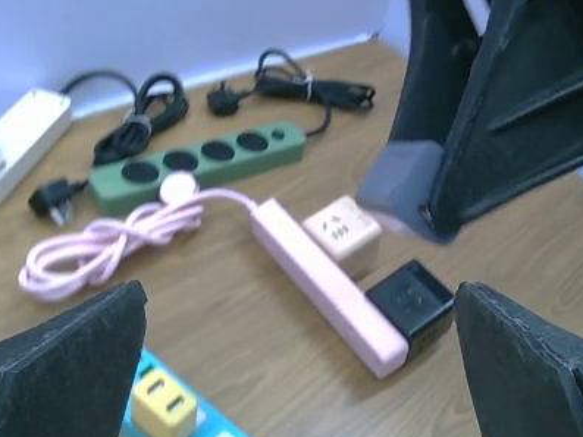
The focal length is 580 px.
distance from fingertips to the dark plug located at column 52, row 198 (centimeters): 45
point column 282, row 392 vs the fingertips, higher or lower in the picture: lower
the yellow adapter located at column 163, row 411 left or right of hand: left
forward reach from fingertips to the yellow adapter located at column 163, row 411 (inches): 2
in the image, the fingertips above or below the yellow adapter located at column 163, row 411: above
